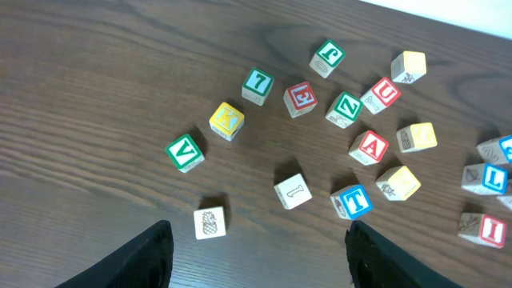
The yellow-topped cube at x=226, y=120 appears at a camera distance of 30 cm.
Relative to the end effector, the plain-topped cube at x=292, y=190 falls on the right.
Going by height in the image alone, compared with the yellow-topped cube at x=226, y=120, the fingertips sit lower.
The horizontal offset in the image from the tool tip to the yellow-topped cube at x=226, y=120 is 3 cm left.
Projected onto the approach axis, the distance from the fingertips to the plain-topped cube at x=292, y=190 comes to 16 cm.
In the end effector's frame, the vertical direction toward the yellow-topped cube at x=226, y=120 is down.
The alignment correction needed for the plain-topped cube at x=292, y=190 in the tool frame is 4 cm right and 10 cm down.
